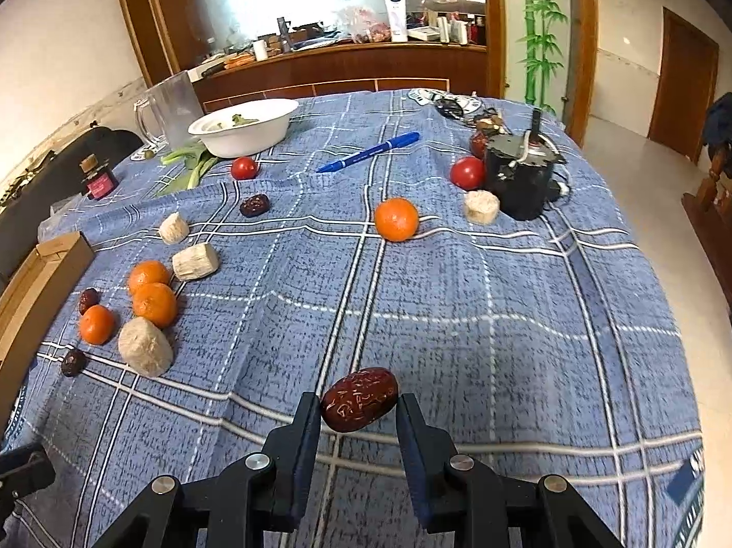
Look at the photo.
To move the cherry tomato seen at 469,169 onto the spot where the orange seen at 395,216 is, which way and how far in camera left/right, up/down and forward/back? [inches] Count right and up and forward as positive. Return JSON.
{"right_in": -2.7, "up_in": -2.2, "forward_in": -1.1}
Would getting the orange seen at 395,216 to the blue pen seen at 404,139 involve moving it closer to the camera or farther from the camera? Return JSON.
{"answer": "farther"}
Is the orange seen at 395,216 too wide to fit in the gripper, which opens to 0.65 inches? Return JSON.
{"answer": true}
